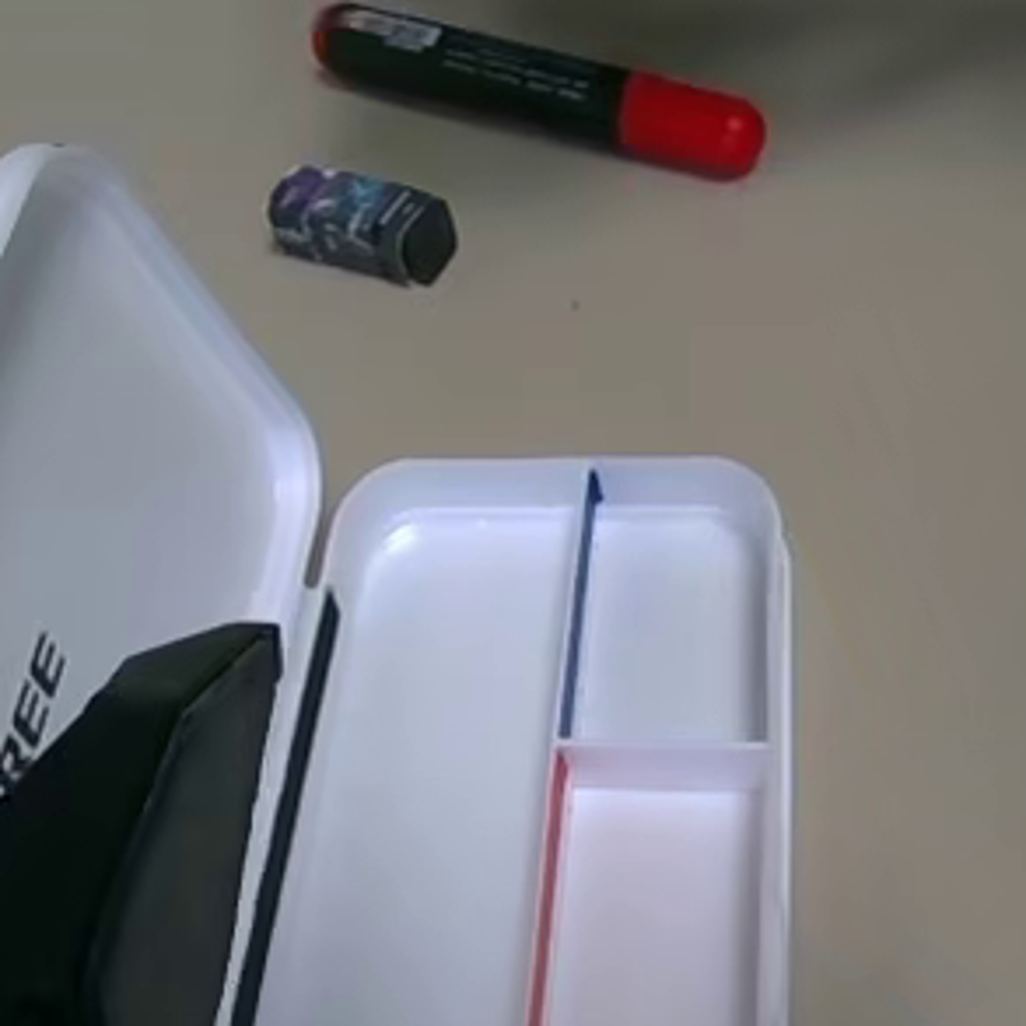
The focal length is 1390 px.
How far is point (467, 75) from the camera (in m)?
0.34
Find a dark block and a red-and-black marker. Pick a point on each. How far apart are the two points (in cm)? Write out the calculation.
Dark block: at (362, 229), depth ≈ 31.2 cm
Red-and-black marker: at (537, 89), depth ≈ 32.9 cm
Gap in the image plane ≈ 5.5 cm
Depth gap = 32.9 − 31.2 = 1.7 cm
Straight-line distance = √(gap in the image plane² + depth gap²) = √(5.5² + 1.7²) = 5.8 cm
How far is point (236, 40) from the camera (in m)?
0.38
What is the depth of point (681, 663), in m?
0.25
